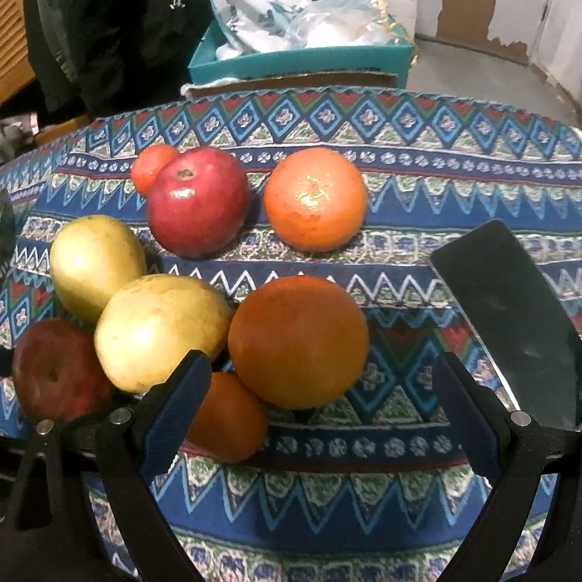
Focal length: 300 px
Q: Suppose the red apple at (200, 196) gets towed away from the black phone. Which side of the red apple is at the front, left or right?
A: Left.
Q: With only rightward moves allowed in the camera's view, which of the red apple or the black phone should be moved to close the gap between them?
A: The red apple.
Q: After mirroring the image top-to-bottom, which would appear higher, the orange at (298, 334) or the red apple?
A: The orange.
